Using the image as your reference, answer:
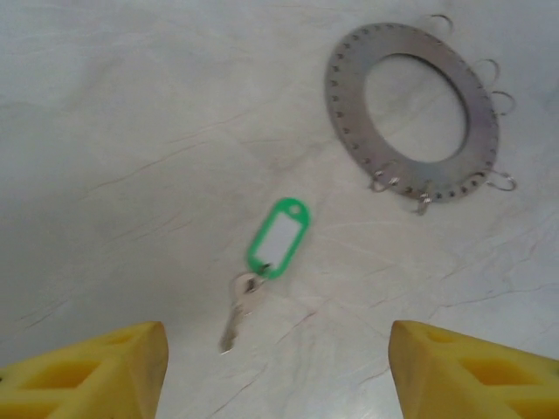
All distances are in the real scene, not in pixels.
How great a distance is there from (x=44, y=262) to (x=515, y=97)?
0.347m

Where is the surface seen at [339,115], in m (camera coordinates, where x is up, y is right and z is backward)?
(0.061, 0.042, -0.221)

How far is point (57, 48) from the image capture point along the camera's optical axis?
0.180m

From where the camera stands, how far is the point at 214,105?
0.648 ft

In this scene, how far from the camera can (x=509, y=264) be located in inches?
9.08

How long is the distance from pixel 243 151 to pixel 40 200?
103 mm

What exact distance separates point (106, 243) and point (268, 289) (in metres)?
0.083

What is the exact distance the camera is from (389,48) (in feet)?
0.819

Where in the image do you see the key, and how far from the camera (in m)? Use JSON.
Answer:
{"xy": [278, 238], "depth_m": 0.187}

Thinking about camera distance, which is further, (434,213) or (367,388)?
(434,213)

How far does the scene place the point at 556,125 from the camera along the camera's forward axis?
0.934 feet

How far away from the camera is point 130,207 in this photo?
17.0 centimetres

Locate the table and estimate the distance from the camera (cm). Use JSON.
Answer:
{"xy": [114, 131], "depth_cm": 17.7}

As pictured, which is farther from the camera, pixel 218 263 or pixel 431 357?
pixel 218 263

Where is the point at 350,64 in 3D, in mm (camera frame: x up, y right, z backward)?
(101, 52, -235)

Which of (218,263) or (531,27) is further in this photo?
(531,27)

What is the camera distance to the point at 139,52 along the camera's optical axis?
0.193 m

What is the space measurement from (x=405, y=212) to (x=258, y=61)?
0.436ft

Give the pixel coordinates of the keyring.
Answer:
(345, 87)

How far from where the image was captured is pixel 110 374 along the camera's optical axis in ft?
0.215
